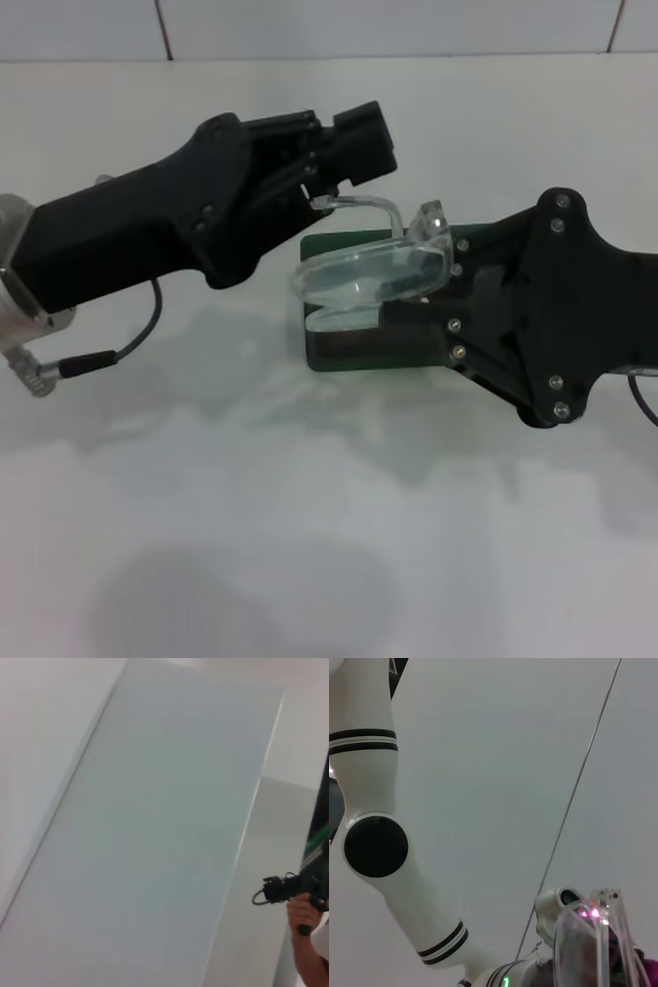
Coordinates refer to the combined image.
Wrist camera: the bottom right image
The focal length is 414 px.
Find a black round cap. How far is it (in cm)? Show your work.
Location: (375, 846)
Edges: (354, 824), (398, 868)
Size in the image = √((398 - 354)² + (868 - 824)²) = 62 px
Physical size ≈ 5.7 cm
Depth = focal length · physical size / size in the image = 414 · 5.7 / 62 = 38.1 cm
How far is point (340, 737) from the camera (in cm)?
37.8
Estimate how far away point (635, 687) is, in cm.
75.8
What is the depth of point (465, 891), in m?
0.699
